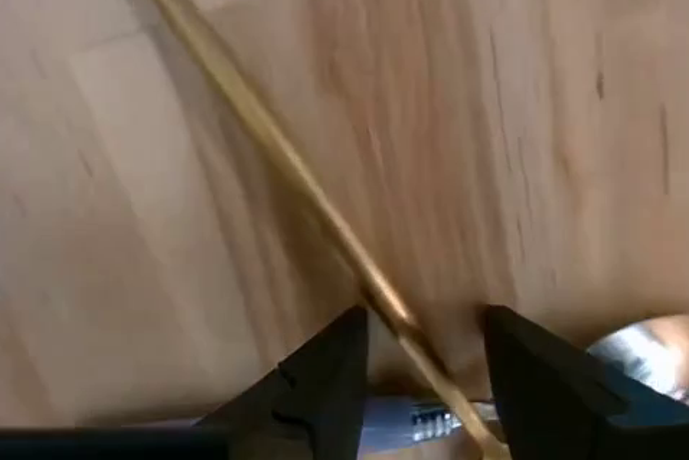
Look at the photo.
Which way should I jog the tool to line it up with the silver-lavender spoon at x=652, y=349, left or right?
right
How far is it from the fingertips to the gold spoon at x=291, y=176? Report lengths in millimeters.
around 46 mm
